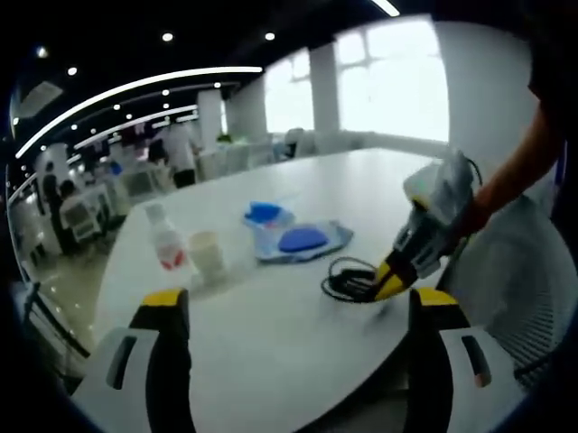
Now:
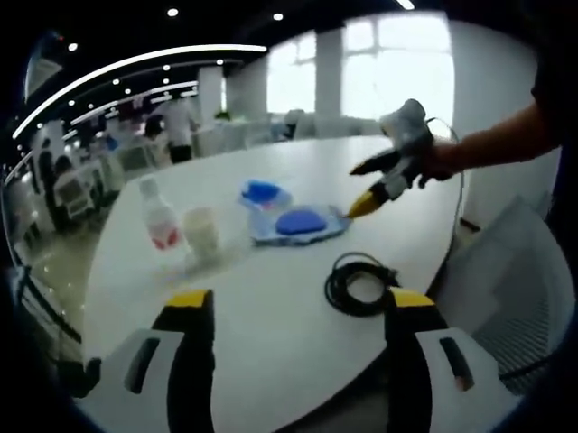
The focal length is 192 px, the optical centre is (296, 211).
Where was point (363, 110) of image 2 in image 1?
[360, 124]
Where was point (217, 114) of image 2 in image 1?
[218, 136]
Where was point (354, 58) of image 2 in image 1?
[348, 71]
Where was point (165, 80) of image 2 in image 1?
[165, 105]
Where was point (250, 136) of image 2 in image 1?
[252, 157]
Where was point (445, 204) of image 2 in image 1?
hidden
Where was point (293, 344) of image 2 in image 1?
[298, 355]
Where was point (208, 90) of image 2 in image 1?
[208, 113]
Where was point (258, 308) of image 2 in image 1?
[263, 323]
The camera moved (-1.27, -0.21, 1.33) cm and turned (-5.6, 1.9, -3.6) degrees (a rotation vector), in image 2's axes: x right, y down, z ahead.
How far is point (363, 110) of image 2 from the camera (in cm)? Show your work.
Match in image 1: (360, 124)
Lens distortion: too large to triangulate
Depth by eye ≈ 246.2 cm
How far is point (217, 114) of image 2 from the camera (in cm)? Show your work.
Match in image 1: (218, 136)
Lens distortion: too large to triangulate
Depth by eye ≈ 314.4 cm
